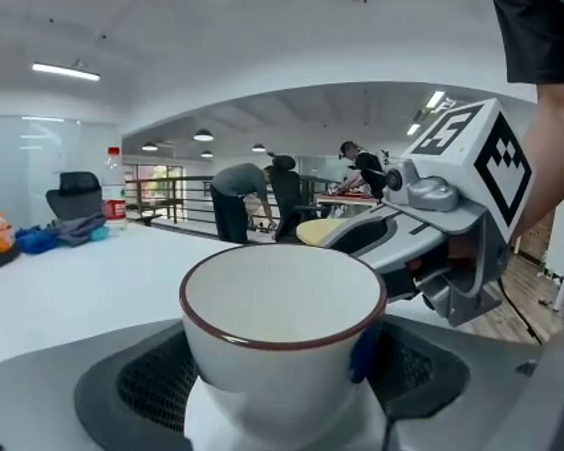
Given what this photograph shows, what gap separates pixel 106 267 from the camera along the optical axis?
0.897 feet

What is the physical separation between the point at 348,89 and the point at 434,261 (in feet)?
9.745

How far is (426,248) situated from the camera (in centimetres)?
10.1

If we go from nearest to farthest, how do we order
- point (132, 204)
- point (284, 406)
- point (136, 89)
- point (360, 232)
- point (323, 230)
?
point (284, 406), point (360, 232), point (323, 230), point (136, 89), point (132, 204)

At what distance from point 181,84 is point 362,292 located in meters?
4.550

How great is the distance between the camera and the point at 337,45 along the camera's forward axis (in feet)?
6.730

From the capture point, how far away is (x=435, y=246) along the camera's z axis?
10.0cm

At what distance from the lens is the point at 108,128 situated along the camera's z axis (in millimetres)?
3672

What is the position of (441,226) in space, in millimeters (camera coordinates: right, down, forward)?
(95, 1, 101)

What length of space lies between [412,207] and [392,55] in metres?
2.982

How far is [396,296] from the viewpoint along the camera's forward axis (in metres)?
0.111

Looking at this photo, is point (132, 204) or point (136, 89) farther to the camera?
point (132, 204)

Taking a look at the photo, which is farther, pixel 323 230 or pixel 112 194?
pixel 323 230

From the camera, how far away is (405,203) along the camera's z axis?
0.470ft

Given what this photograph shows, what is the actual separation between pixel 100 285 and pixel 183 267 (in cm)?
13.0

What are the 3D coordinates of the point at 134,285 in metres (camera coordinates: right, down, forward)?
(-0.205, 0.085, 0.237)

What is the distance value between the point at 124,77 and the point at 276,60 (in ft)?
13.719

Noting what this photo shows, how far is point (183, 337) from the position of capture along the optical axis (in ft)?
0.209

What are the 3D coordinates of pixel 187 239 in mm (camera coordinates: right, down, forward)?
(-224, 34, 451)

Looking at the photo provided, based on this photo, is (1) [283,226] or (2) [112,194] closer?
(2) [112,194]

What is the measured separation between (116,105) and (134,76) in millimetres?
858

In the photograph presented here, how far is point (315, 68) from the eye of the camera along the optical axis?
2.249 metres

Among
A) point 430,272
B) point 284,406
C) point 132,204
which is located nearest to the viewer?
point 284,406
